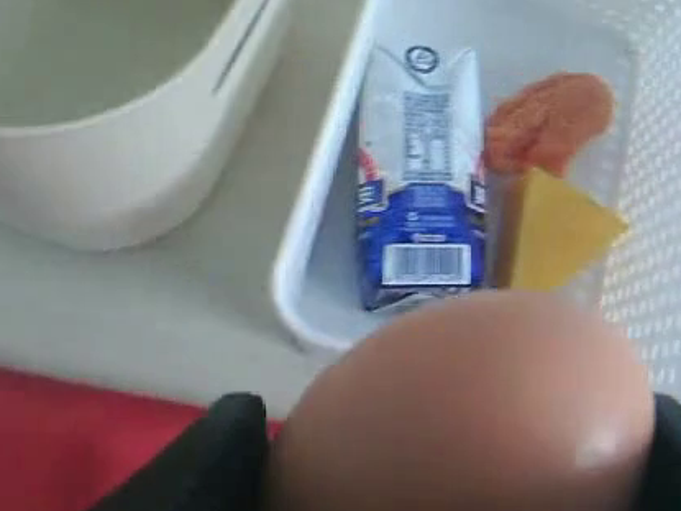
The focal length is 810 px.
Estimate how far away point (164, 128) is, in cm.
23.3
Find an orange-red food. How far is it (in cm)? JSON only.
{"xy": [547, 119], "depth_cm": 35.6}
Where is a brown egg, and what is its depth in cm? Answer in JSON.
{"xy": [460, 465], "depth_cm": 9.1}
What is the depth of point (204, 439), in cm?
9.9
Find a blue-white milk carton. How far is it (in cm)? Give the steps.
Location: (420, 179)
Edge pixels: (421, 46), (421, 293)
Apparent size = 293 - 46 = 247 px
Actual size ≈ 10.2 cm
Distance from the camera = focal length × actual size / apparent size = 810 × 10.2 / 247 = 33.4 cm
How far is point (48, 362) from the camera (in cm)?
31.1
